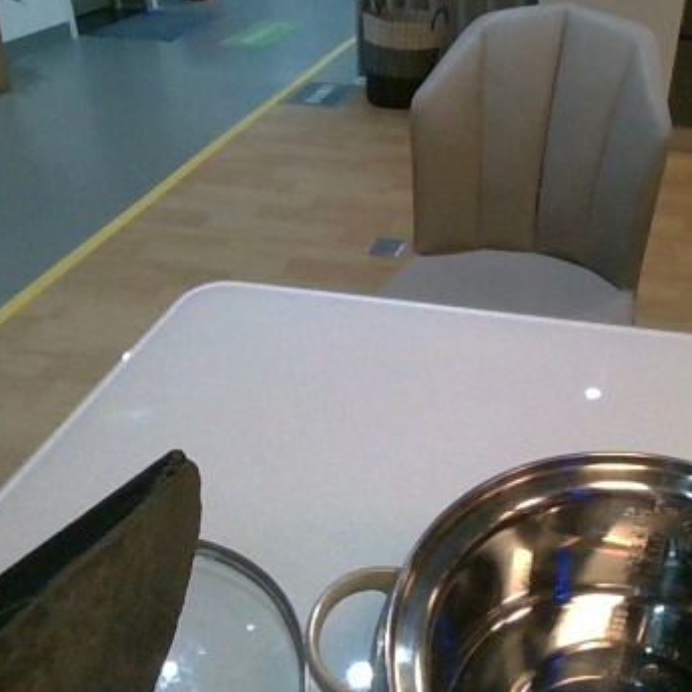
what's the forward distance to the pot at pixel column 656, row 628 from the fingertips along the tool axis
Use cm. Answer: 20.9 cm
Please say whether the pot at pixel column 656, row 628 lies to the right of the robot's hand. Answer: Yes
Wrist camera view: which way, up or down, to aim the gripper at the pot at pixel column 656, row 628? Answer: Down
